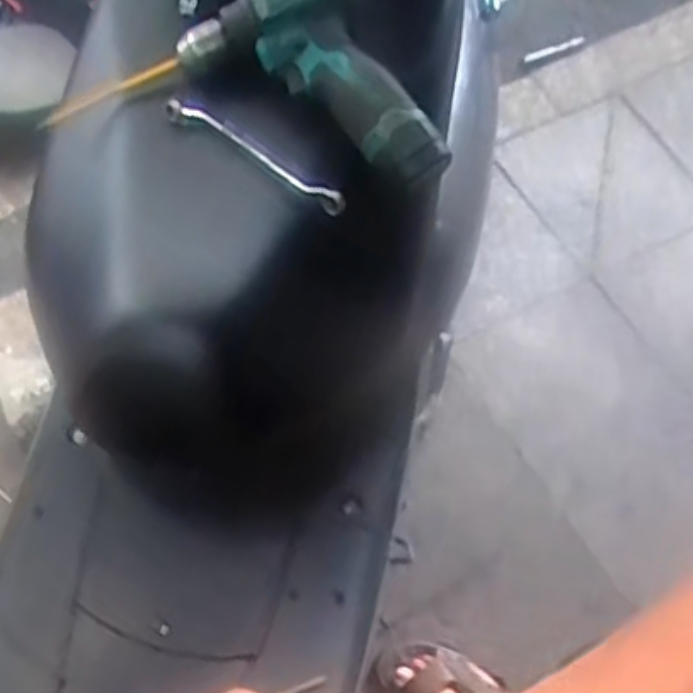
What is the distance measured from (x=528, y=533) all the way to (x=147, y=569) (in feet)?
1.911

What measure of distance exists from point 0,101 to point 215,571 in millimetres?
985

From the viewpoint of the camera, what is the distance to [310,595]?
1013mm

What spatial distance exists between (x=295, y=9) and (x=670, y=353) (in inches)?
41.60

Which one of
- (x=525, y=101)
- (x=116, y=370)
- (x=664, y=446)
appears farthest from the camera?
(x=525, y=101)

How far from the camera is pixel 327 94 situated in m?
0.725

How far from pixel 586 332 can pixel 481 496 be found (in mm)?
352

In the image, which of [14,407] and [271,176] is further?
[14,407]

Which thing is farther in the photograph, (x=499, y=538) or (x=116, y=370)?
(x=499, y=538)

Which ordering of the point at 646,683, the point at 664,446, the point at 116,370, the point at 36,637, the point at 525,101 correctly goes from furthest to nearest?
the point at 525,101 → the point at 664,446 → the point at 36,637 → the point at 116,370 → the point at 646,683

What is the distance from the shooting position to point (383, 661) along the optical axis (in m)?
1.292

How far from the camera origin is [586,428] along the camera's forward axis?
1.481 m

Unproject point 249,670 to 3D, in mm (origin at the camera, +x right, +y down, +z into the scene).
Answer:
(-98, 323, 1009)

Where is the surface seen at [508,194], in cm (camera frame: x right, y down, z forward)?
(26.5, -24.9, 163.7)

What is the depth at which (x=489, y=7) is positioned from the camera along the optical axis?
0.910 metres

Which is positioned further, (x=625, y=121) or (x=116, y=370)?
(x=625, y=121)

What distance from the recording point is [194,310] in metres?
0.716

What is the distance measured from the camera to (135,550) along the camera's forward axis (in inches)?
39.26

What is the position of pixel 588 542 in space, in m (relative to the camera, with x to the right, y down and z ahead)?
(0.330, 0.267, 1.400)

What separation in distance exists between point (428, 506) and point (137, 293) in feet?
2.463

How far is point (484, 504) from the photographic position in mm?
1379

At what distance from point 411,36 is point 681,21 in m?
1.358

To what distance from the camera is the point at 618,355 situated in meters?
1.564
